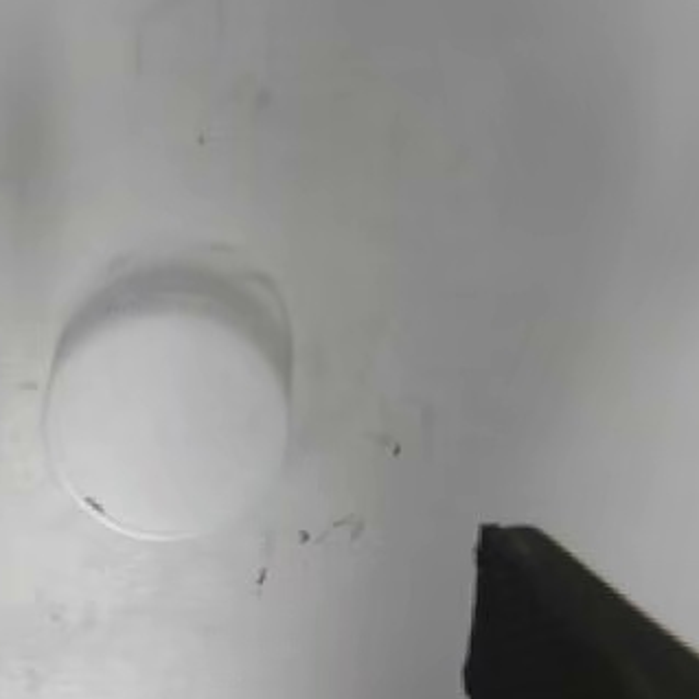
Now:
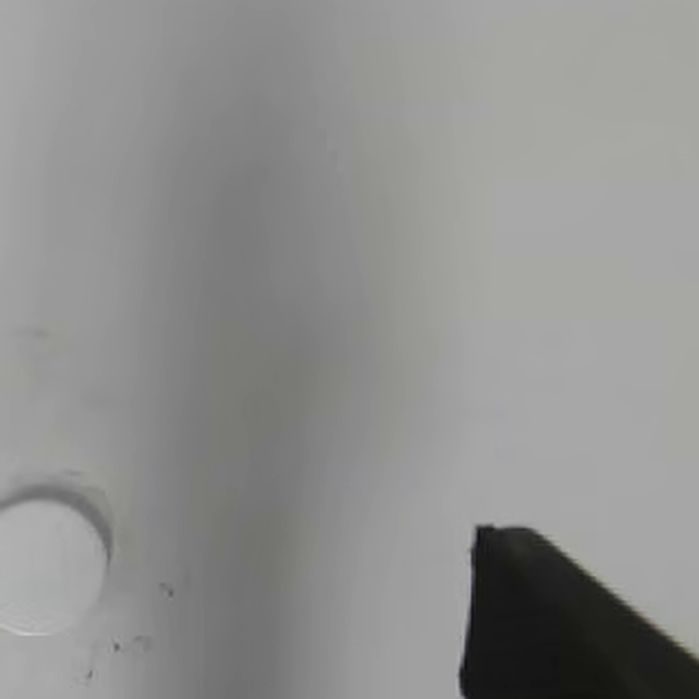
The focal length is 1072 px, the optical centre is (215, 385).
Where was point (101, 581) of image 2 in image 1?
[276, 437]
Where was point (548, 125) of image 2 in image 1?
out of view
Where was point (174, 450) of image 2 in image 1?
[407, 201]
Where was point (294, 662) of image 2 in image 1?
[607, 556]
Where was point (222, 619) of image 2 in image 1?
[485, 490]
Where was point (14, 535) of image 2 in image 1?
[118, 364]
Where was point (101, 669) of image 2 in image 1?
[279, 570]
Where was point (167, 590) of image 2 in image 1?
[390, 447]
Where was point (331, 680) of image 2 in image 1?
[669, 581]
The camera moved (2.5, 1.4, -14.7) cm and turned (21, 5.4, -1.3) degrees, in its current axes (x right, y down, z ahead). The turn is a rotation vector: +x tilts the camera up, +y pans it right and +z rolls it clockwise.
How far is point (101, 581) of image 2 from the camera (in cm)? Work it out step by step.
Match in image 1: (276, 437)
Lens distortion: small
Without the rotation = (276, 437) rotated by (-21, -5.4, 1.3) degrees = (169, 858)
Shift in y = 858 - 581 = 277 px
Pixels from centre = 858 - 385 = 473 px
Depth = (focal length * move down - pixels from centre * move ahead) / shift = (1072 * 1.4 - 473 * (-14.7)) / 277 = (1500.8 - (-6953.1)) / 277 = 8453.9 / 277 = 30.5 cm
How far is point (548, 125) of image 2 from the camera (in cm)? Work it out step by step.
Match in image 1: out of view, so can't triangulate
Depth ~ 32.6 cm
